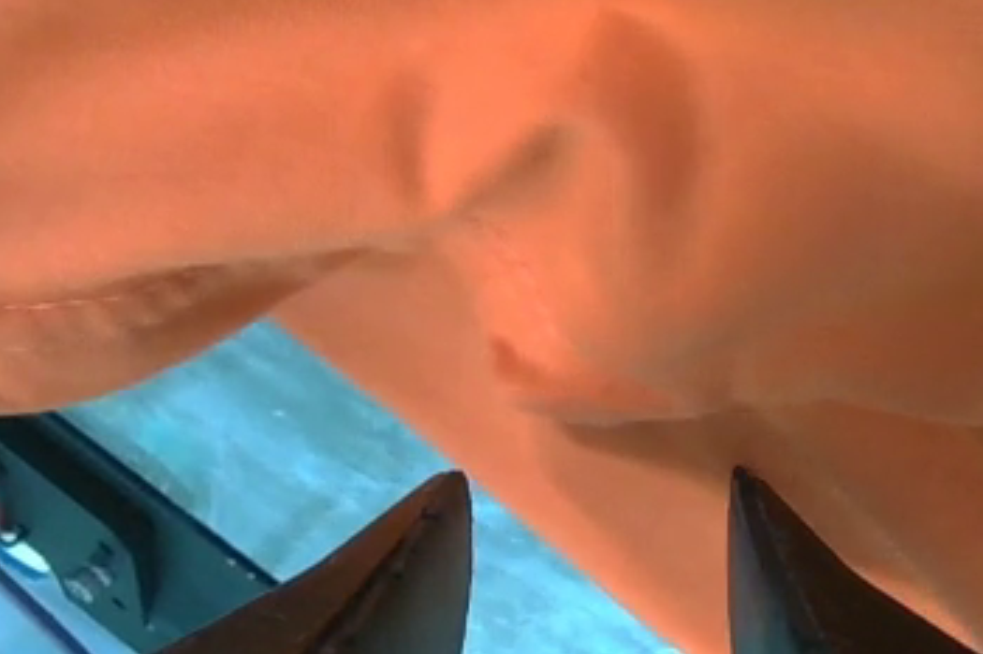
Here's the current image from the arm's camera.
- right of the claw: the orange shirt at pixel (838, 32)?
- Yes
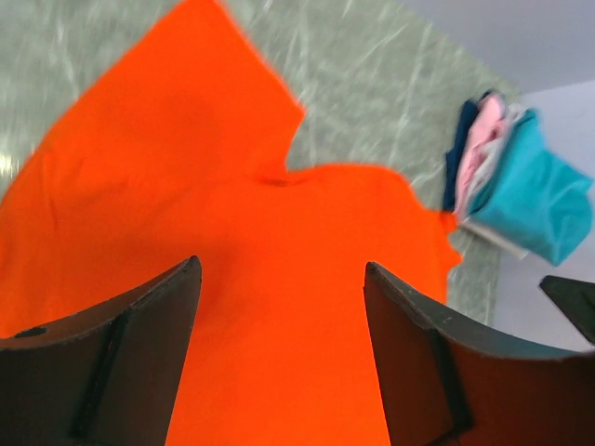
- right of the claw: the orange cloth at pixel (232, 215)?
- No
